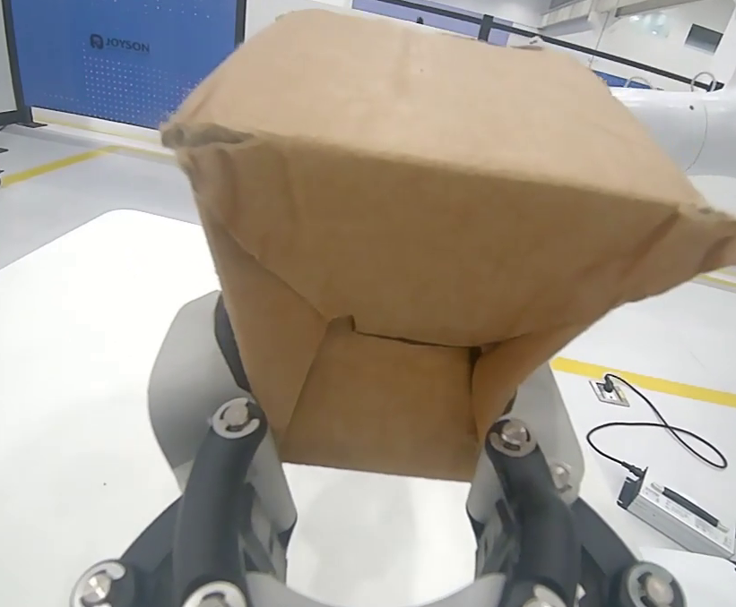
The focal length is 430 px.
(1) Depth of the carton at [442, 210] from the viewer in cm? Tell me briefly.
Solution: The carton at [442, 210] sits 6.5 cm from the camera.
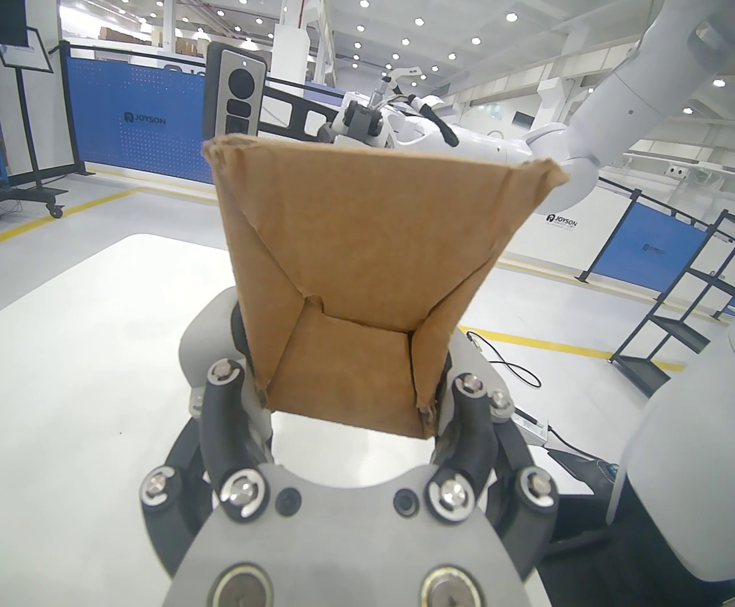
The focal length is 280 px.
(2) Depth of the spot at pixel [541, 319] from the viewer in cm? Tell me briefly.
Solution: The spot at pixel [541, 319] sits 219.9 cm from the camera.
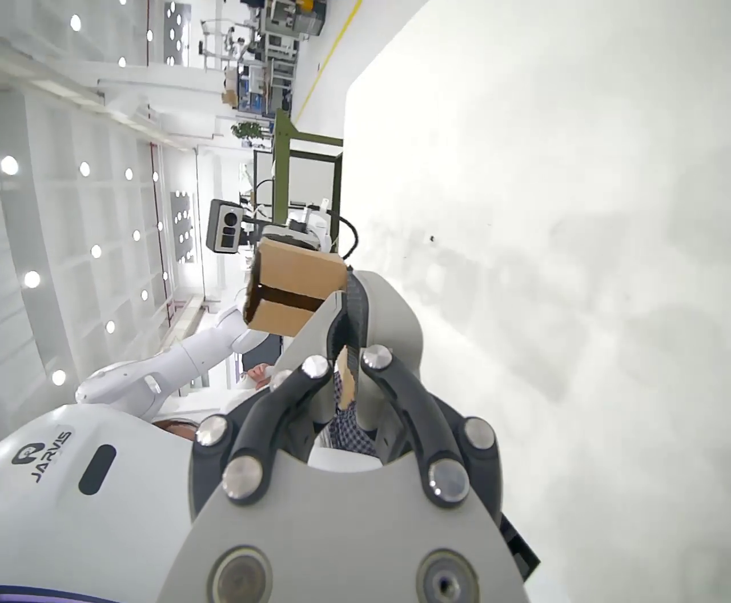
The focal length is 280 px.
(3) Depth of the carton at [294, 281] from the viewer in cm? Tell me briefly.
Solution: The carton at [294, 281] sits 23.8 cm from the camera.
